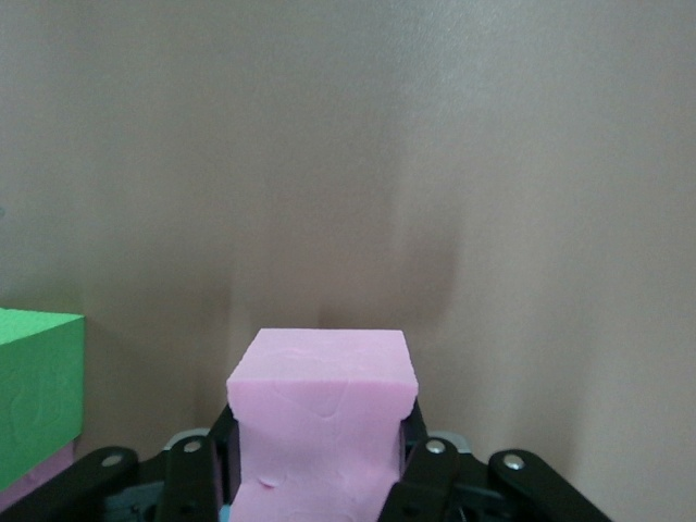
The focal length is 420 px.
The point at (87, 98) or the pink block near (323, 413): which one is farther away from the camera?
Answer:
the point at (87, 98)
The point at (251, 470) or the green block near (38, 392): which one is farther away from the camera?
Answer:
the green block near (38, 392)
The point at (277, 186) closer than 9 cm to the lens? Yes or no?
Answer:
no
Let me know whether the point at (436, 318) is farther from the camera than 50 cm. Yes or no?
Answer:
no
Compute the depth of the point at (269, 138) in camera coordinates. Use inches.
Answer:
about 7.6 in
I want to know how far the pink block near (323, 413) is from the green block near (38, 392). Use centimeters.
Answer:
about 13.5 cm
